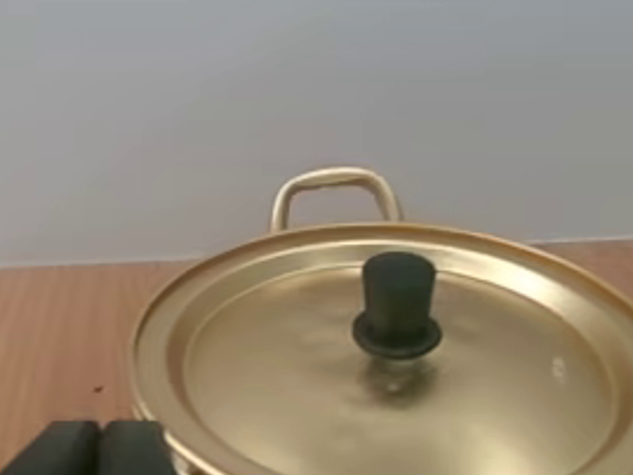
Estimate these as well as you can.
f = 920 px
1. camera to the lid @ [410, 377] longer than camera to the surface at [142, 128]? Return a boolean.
False
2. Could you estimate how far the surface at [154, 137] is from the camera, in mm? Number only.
472
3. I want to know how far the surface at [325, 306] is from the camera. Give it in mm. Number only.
324
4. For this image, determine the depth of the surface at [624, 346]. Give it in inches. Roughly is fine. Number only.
12
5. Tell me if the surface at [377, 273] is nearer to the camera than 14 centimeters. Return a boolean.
False
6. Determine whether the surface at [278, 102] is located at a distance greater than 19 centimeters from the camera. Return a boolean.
True
